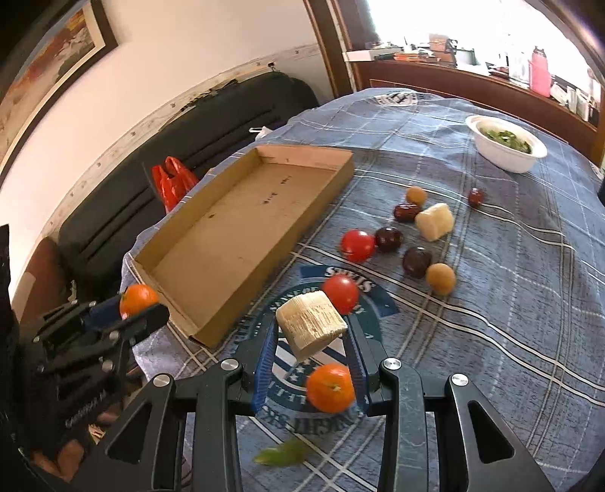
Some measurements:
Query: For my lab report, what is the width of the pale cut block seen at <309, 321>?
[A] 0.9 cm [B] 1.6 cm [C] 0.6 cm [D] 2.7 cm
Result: D
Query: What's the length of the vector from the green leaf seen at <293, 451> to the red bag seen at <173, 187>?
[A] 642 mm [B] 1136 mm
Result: B
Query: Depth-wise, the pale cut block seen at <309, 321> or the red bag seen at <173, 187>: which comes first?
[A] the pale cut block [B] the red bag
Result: A
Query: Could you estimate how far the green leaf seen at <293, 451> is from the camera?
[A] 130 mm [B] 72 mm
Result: A
